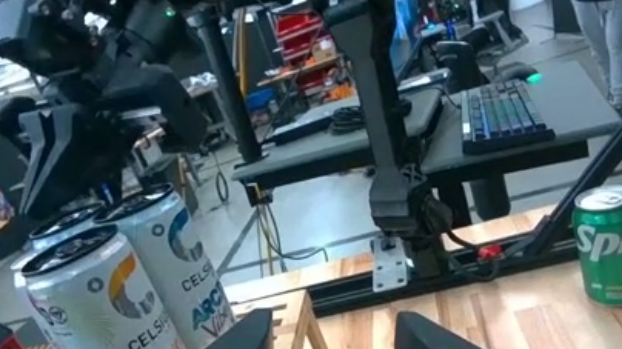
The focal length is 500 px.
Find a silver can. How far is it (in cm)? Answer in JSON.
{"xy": [94, 299], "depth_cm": 24.9}
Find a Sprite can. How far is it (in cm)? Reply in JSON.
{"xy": [608, 216], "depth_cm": 50.5}
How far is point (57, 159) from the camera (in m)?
0.329
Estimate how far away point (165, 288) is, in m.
0.301
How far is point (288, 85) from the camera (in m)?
4.720
